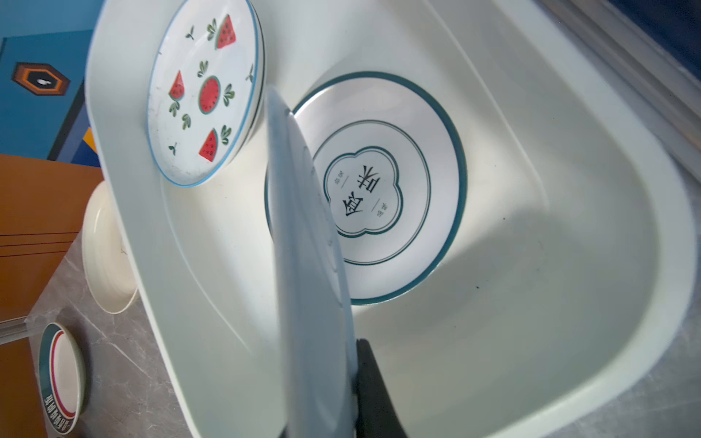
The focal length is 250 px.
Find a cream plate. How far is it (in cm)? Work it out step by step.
Pixel: (380, 134)
Opposite edges: (359, 72), (423, 278)
Size in pixels = sqrt((423 - 359)**2 + (278 - 72)**2) = 216 px
Actual size ~ 17.5 cm
Depth = focal length * actual size / size in pixels = 250 * 17.5 / 216 = 20.3 cm
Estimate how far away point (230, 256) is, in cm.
29.2
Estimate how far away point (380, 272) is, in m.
0.208
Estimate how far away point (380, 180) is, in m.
0.209
